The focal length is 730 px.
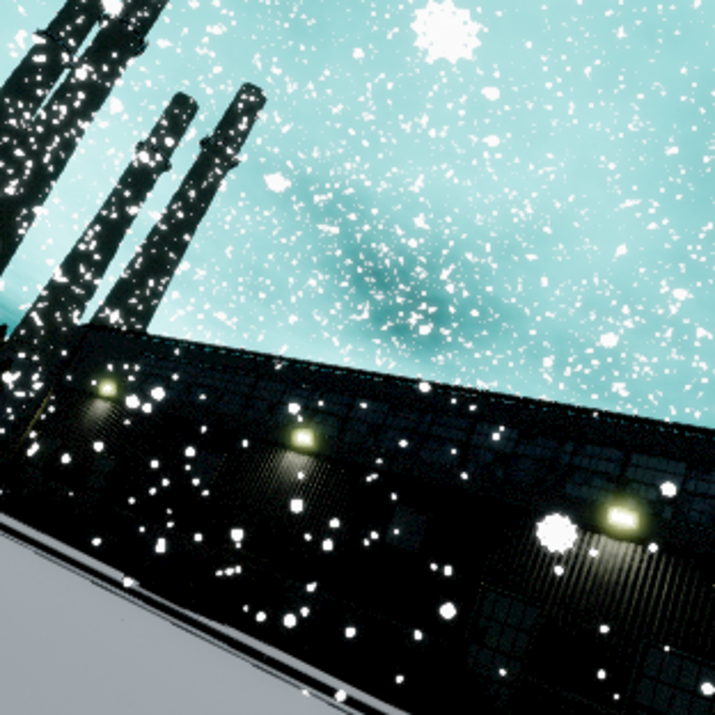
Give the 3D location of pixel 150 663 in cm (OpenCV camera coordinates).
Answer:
(-209, 311, 717)

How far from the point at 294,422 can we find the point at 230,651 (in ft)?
30.0

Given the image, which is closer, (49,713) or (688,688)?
(49,713)

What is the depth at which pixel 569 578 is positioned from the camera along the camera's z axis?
1580 centimetres

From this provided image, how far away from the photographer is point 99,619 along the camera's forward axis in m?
8.94

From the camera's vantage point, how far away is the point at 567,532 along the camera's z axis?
3.04 metres

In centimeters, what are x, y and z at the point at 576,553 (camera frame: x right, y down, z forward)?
(476, 437, 1601)

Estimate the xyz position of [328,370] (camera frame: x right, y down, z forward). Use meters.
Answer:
(-0.89, 0.50, 22.08)

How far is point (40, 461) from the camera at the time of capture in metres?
26.6

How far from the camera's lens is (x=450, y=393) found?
1972 cm

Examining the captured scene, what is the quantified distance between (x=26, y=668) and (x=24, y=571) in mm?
7270

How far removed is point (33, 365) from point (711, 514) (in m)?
71.1

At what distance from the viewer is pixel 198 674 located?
26.2 feet

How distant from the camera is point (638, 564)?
15.3 m

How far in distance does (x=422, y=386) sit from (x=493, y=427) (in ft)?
36.5

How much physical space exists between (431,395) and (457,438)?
1.52 metres

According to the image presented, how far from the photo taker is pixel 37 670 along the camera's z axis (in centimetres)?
441

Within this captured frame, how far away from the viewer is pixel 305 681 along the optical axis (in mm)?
13038

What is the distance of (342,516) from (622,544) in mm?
7007
